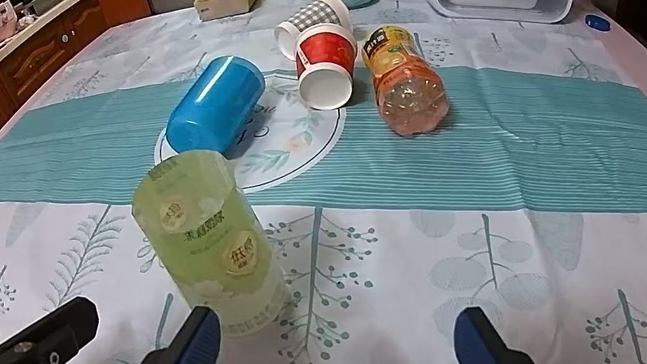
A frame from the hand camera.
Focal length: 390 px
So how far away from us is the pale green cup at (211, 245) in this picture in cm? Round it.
That's 18 cm.

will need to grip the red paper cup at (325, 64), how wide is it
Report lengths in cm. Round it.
6 cm

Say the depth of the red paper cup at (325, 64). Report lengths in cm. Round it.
Estimated at 35 cm.

